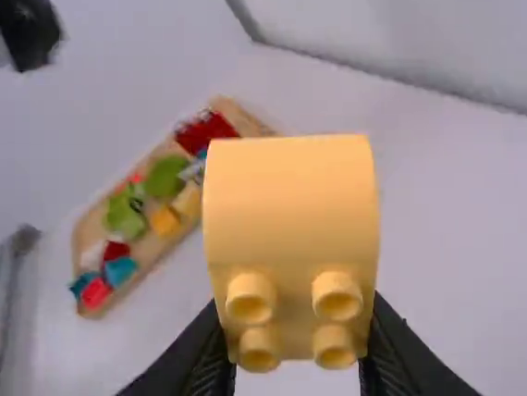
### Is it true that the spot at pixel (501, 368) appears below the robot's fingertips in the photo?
Yes.

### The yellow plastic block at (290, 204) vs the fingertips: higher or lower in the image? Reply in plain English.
The yellow plastic block at (290, 204) is higher in the image.

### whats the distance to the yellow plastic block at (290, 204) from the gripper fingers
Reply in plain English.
The Euclidean distance from the gripper fingertips to the yellow plastic block at (290, 204) is 4.3 cm.

